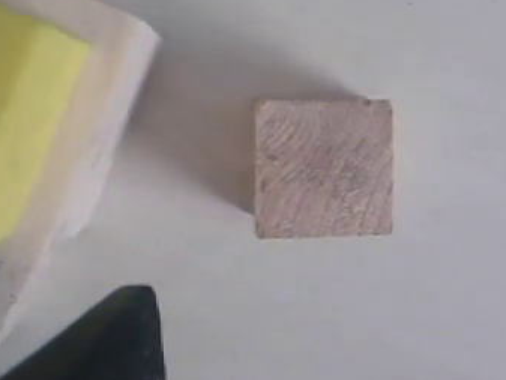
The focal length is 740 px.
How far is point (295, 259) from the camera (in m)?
0.312
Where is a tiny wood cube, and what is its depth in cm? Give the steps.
Position in the image: (323, 152)
Edges: (256, 168), (391, 168)
Size in the image = 391 − 256 = 135 px
Actual size ≈ 4.8 cm
Distance from the camera = focal length × actual size ÷ size in the image = 740 × 4.8 ÷ 135 = 26.3 cm
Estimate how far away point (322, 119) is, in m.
0.262
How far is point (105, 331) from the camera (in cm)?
9.9
